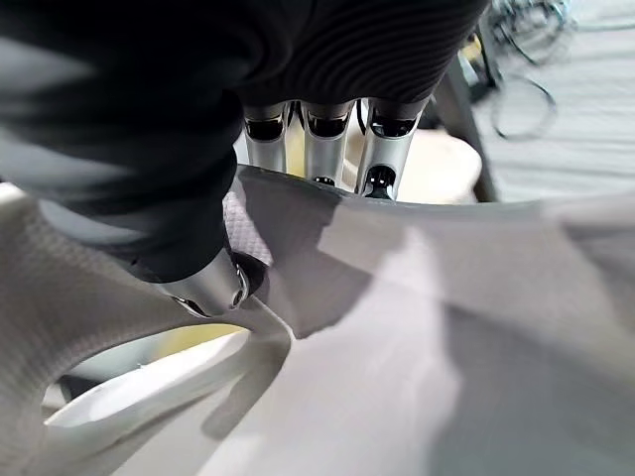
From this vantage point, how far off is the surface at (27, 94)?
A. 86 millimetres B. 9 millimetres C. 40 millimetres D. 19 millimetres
C
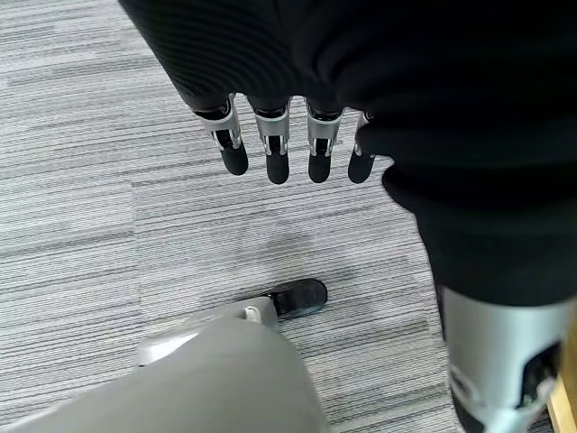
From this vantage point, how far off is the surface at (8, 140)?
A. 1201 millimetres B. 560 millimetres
B
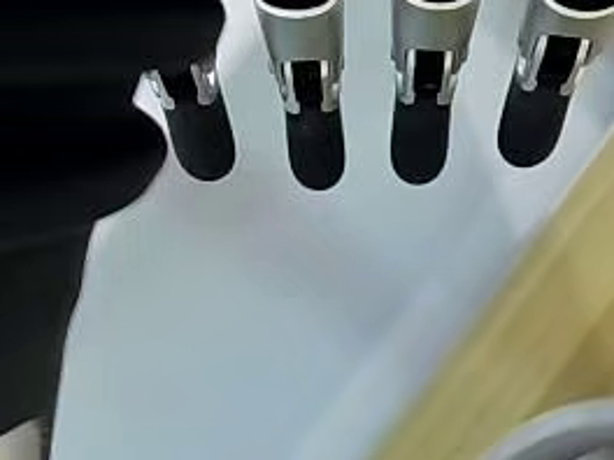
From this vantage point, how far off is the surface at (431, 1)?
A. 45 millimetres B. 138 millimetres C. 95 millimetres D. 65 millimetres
B
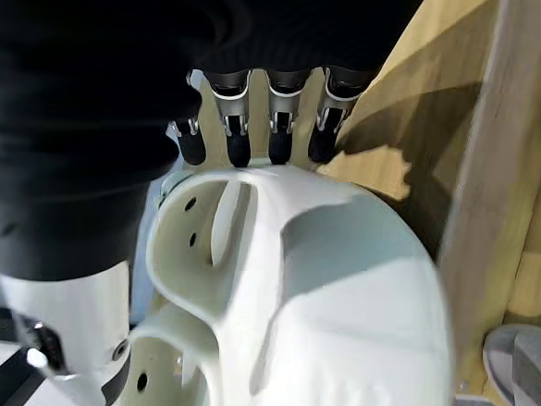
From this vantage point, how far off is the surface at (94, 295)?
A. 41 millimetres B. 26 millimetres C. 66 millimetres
C
